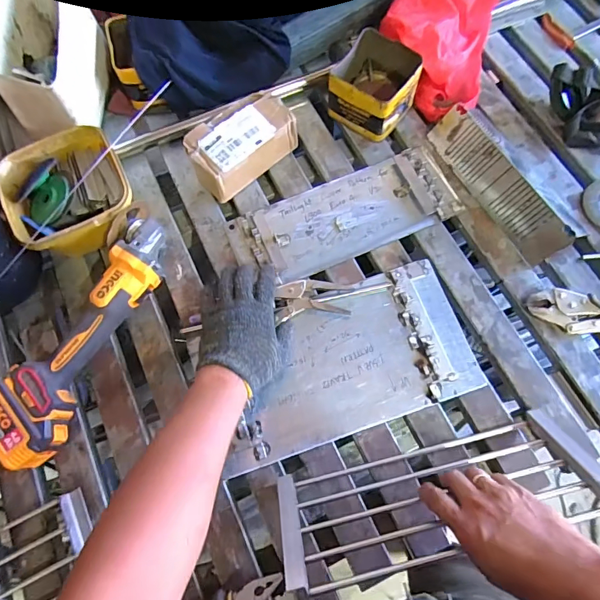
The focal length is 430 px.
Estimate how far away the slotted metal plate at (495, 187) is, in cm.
66.6
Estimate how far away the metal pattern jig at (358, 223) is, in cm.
67.4
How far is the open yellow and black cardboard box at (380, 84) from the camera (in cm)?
70.9
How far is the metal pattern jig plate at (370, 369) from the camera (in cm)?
60.5
